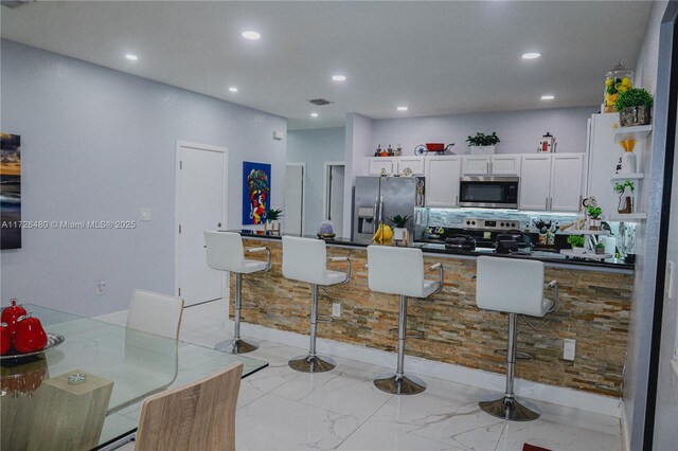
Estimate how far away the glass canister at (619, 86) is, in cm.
293.4
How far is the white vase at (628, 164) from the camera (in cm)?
261.5
